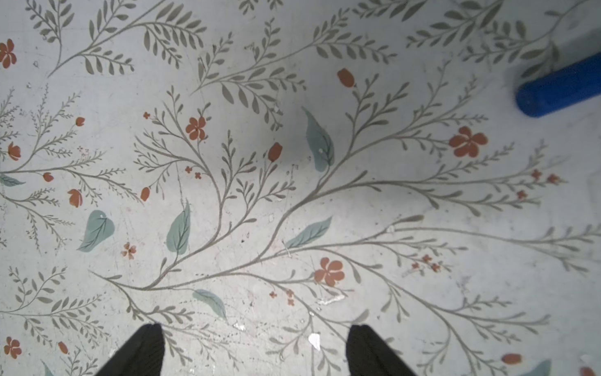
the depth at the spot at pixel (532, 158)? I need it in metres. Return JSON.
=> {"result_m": 0.148}
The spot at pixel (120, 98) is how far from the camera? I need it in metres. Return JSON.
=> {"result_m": 0.156}
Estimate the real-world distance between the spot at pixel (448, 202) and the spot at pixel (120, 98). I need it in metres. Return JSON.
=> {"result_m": 0.194}
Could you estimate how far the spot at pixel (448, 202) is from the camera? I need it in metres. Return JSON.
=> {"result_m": 0.153}
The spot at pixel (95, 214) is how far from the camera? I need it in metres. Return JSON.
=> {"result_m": 0.166}
